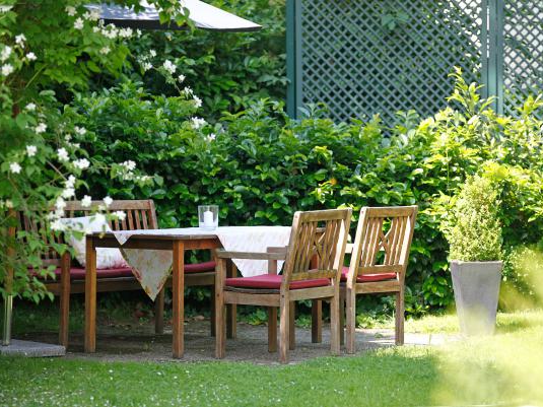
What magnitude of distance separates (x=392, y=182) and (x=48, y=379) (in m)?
5.39

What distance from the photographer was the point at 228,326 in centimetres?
1215

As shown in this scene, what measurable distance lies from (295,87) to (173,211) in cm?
385

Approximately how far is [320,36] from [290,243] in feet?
24.2

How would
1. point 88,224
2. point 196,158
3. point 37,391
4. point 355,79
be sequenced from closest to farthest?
point 88,224 → point 37,391 → point 196,158 → point 355,79

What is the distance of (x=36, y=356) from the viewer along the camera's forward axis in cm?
1034

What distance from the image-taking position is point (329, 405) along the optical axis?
25.9 ft

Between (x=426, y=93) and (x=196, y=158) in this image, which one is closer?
(x=196, y=158)

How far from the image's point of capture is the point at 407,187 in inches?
544

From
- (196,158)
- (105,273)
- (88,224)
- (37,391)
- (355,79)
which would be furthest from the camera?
(355,79)

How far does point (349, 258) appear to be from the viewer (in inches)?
529

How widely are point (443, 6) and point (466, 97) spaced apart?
86.7 inches

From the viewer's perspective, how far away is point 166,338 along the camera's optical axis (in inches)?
479

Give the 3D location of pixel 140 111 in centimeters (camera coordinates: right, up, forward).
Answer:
(-98, 69, 1366)

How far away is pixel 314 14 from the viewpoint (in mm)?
17636

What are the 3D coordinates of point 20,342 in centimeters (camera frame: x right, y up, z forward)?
(-150, -83, 1084)

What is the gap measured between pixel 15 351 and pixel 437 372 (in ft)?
8.40

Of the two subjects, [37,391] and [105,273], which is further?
[105,273]

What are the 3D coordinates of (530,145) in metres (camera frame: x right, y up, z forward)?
(2.06, 0.46, 14.49)

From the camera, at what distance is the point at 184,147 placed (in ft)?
44.9

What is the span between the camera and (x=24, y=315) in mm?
13405

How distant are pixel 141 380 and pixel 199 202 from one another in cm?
490

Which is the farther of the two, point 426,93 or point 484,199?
point 426,93
